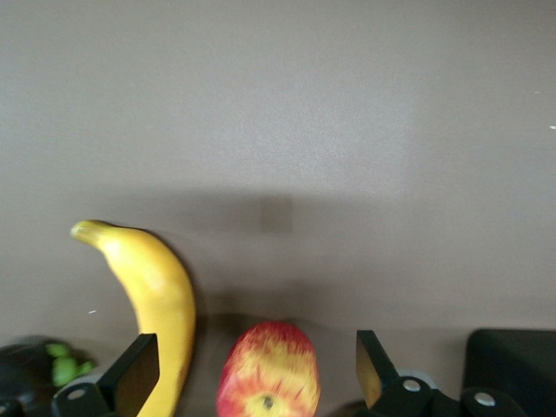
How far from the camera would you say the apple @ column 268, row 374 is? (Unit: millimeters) 205 mm
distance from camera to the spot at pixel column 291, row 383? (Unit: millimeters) 204 mm
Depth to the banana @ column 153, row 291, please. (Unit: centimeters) 22.5 cm
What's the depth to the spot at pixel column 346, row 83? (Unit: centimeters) 24.0 cm
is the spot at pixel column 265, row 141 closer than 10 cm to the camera no
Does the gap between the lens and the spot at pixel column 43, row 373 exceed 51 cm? no
